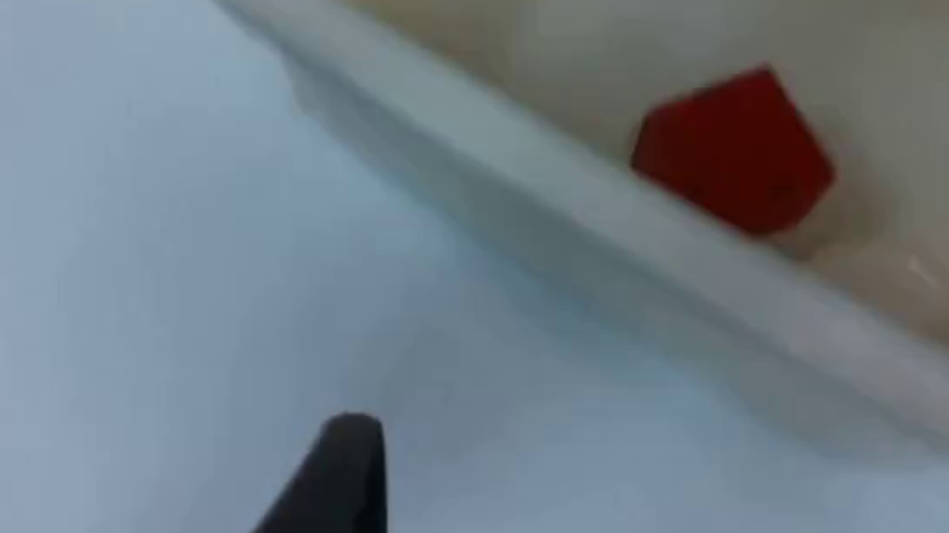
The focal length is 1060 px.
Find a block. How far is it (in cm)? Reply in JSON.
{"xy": [733, 147], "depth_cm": 37.9}
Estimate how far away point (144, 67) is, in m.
0.475
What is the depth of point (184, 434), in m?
0.412
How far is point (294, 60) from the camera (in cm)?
32.7
